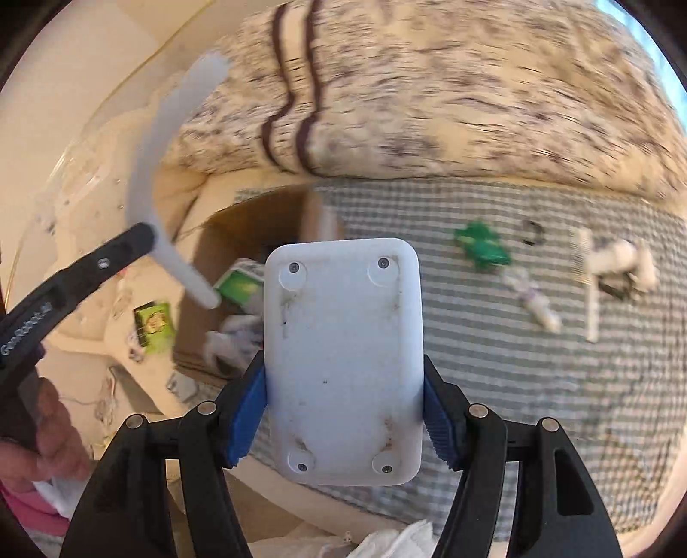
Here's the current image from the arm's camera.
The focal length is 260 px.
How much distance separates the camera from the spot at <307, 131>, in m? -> 0.466
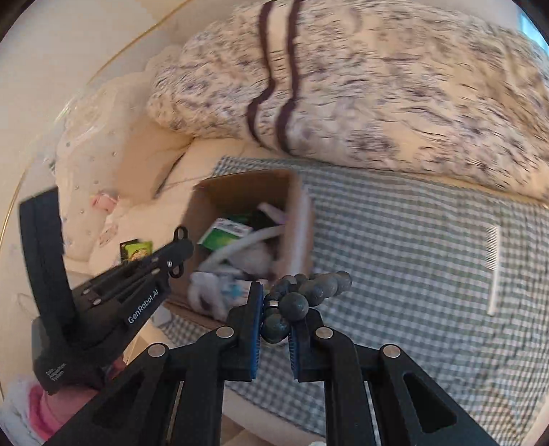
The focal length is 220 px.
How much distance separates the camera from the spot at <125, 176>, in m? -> 0.755
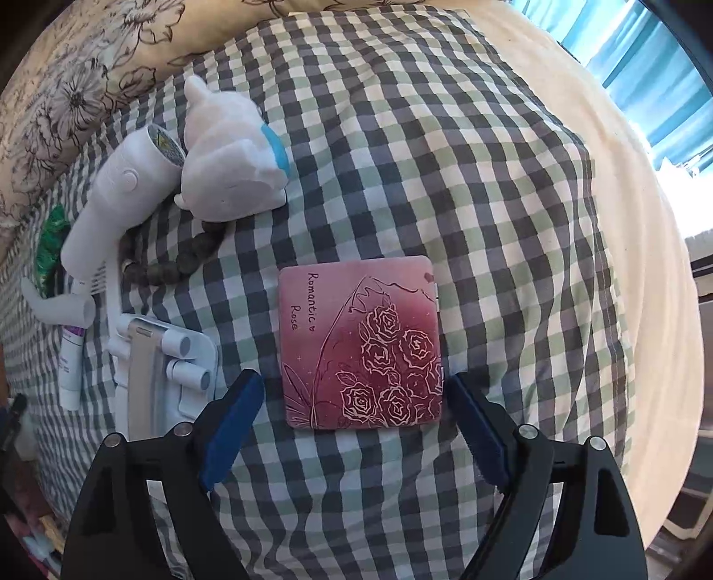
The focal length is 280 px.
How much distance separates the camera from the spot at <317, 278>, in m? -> 0.109
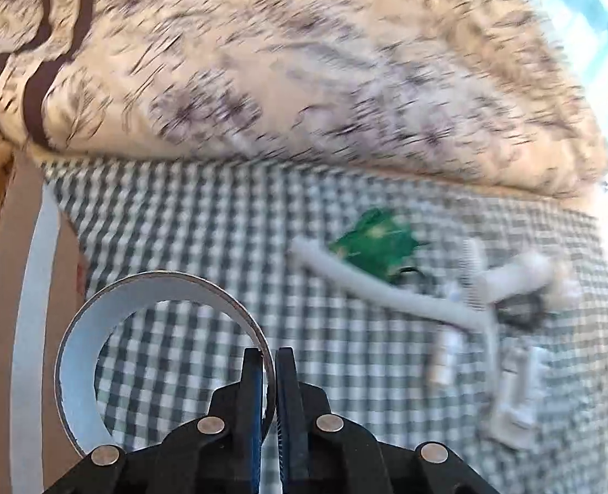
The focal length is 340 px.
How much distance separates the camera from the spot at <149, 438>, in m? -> 0.214
